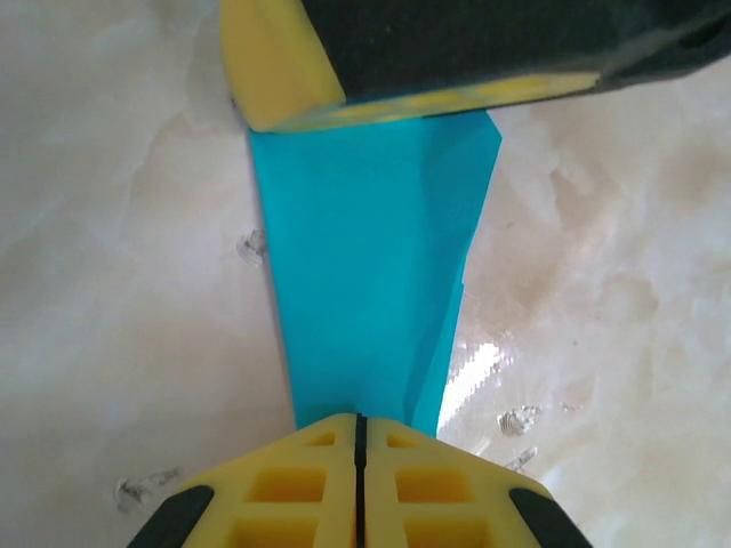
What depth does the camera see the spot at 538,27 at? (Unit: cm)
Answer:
4.6 cm
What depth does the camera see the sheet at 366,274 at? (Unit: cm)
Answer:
9.8 cm
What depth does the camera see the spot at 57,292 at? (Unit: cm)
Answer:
8.5 cm
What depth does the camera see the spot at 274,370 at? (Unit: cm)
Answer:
9.3 cm
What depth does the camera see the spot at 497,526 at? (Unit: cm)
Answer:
5.6 cm
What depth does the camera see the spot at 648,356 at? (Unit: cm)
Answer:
11.5 cm
